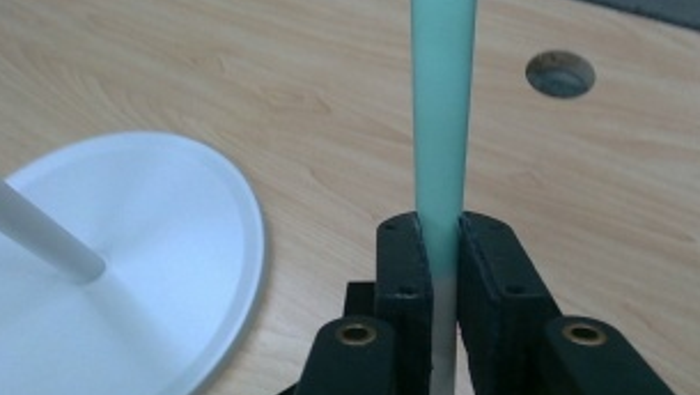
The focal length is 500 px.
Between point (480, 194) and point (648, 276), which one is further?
point (480, 194)

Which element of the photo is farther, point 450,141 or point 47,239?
point 47,239

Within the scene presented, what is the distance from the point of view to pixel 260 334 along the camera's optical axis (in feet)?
0.906

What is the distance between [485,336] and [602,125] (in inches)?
11.61

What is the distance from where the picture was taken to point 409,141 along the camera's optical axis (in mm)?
337

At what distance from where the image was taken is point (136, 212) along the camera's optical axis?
0.321 meters

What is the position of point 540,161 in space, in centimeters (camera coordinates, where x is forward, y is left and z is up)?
(31.3, -12.3, 2.3)

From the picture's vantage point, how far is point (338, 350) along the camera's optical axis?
66 mm

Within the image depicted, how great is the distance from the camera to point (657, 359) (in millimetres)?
237

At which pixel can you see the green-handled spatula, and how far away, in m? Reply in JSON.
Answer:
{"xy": [441, 86], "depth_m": 0.085}

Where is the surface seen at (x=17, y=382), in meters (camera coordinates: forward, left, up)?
(0.271, 0.173, -0.097)

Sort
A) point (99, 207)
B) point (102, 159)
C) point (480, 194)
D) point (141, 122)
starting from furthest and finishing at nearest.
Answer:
point (141, 122) > point (102, 159) > point (99, 207) > point (480, 194)

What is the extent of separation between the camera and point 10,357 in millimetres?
280

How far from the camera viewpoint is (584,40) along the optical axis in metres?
0.368

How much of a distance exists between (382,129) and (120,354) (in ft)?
0.681

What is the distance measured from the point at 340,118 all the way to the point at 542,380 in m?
0.299

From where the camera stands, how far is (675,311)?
24.9cm

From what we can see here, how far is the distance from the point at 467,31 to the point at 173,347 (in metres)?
0.244
